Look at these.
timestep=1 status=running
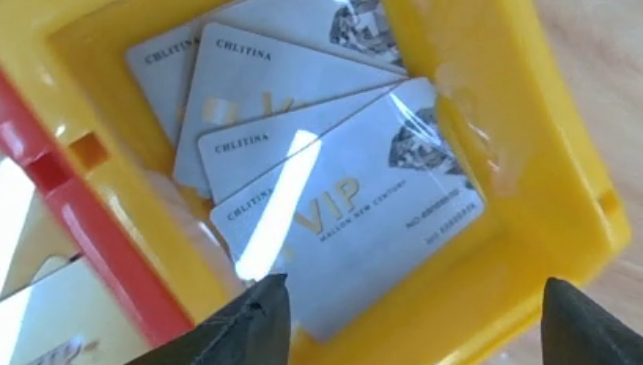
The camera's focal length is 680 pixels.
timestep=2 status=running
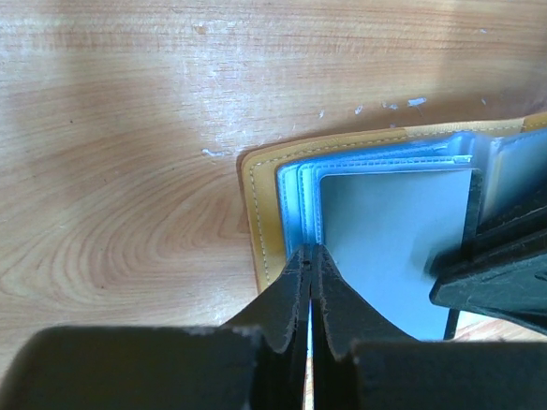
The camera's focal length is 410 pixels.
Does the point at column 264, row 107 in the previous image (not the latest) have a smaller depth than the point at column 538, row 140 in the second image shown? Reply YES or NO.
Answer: NO.
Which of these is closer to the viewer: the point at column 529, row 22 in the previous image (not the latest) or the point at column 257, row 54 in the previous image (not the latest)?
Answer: The point at column 529, row 22 in the previous image (not the latest).
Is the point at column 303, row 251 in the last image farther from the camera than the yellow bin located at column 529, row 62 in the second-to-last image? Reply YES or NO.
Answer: NO.
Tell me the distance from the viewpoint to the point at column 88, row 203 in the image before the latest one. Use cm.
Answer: About 16.0 cm.
